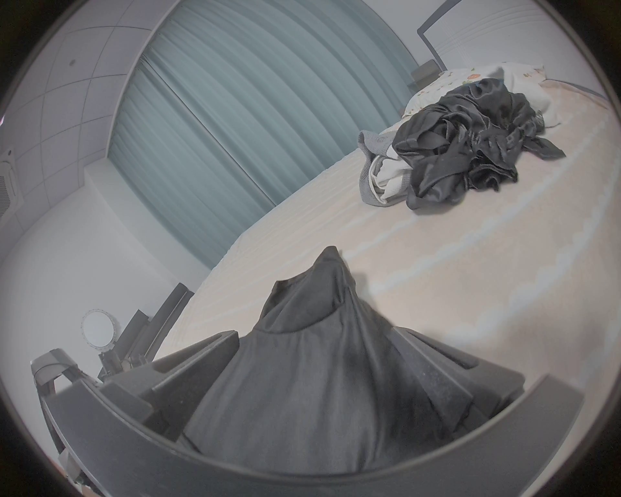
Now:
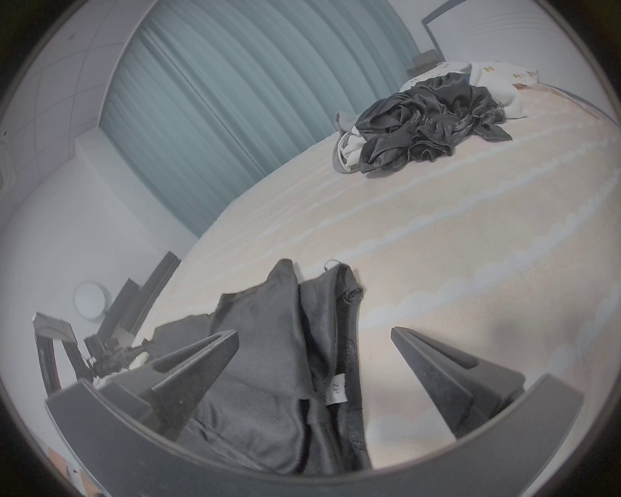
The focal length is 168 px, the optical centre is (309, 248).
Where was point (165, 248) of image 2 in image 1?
[176, 280]
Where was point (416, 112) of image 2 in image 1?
[461, 126]
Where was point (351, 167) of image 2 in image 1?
[388, 199]
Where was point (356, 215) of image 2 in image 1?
[421, 276]
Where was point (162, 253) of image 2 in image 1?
[173, 284]
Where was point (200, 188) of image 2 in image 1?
[210, 219]
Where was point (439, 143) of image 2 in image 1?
[503, 166]
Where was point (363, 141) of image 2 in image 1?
[405, 166]
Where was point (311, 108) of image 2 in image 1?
[318, 134]
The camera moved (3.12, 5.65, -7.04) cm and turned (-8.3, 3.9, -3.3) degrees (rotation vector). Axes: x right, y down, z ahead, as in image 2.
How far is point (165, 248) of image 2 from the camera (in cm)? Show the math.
Same point in image 1: (176, 280)
Lens distortion: too large to triangulate
Depth by eye ≈ 186.6 cm
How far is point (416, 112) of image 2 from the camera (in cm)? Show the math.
Same point in image 1: (461, 126)
Lens distortion: too large to triangulate
Depth by eye ≈ 21.2 cm
